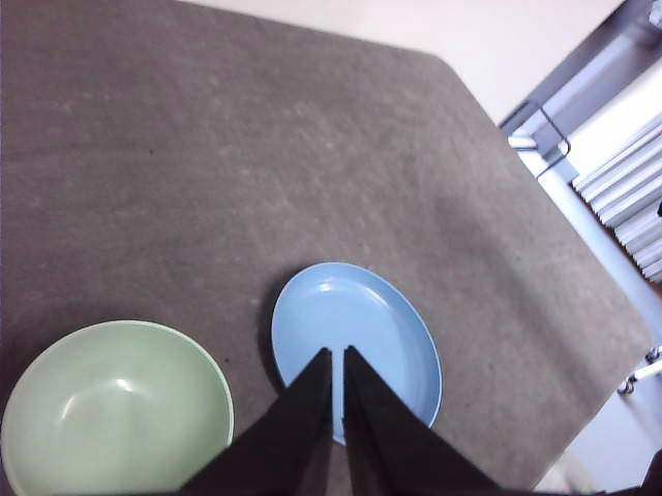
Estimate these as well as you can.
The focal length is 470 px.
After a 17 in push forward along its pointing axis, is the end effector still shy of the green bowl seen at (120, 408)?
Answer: No.
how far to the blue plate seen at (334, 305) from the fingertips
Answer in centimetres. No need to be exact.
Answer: 39 cm.
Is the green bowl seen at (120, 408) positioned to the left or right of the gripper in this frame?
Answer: The answer is left.
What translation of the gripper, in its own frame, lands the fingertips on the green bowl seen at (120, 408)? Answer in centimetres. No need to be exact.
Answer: It's 16 cm left, 17 cm down and 18 cm forward in the gripper's frame.
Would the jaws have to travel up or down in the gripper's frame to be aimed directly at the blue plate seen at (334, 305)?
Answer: You'd move down.
